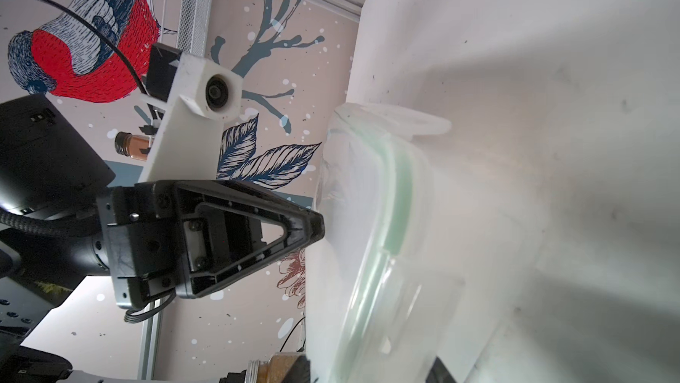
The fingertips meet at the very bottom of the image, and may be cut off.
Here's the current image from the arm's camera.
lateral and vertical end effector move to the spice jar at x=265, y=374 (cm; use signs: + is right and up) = [-13.4, -23.9]
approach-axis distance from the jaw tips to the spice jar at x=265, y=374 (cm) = 16.2
